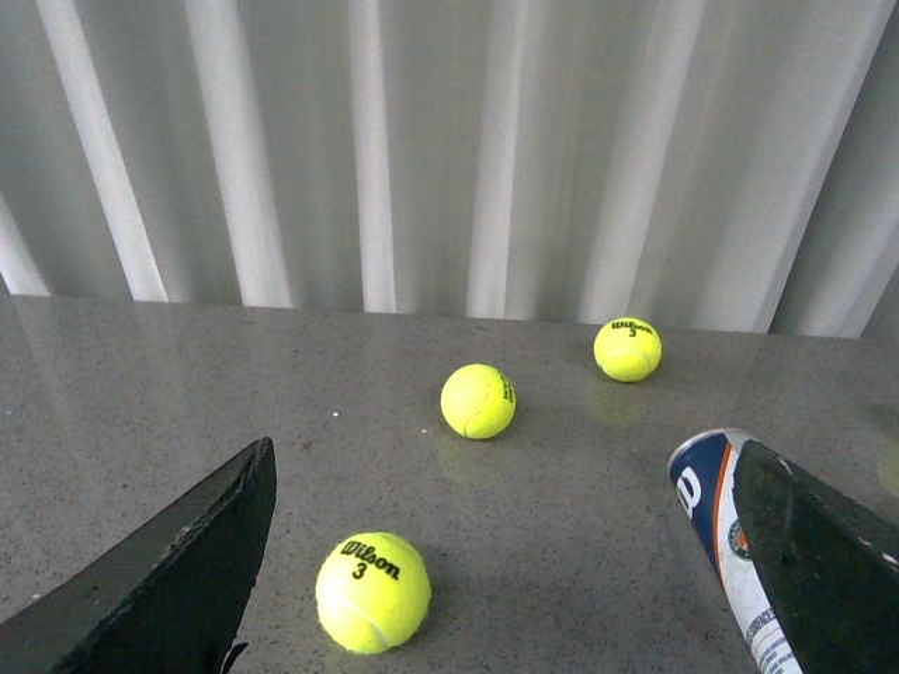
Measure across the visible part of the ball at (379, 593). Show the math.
True span: about 6.6 cm
Edges: (316, 593), (430, 593)
Span in the image = 430 - 316 = 114 px
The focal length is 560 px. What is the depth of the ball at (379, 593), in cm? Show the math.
Depth = focal length * true span / span in the image = 560 * 6.6 / 114 = 32.4 cm
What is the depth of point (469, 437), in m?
0.498
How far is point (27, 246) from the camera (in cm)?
68.8
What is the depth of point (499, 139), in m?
0.593
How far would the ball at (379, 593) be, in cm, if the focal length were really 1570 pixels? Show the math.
Depth = focal length * true span / span in the image = 1570 * 6.6 / 114 = 90.9 cm
